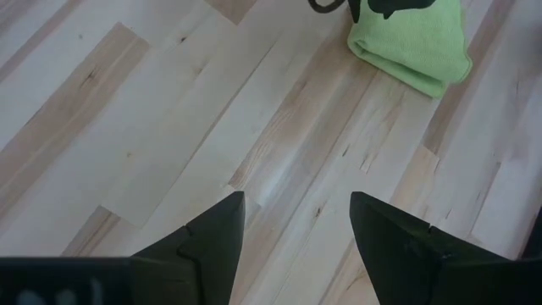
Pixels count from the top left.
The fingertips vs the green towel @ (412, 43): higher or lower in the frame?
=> The fingertips are lower in the frame.
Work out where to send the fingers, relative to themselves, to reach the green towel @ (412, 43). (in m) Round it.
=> 0.16 m right, 0.07 m up and 0.26 m forward to get there.
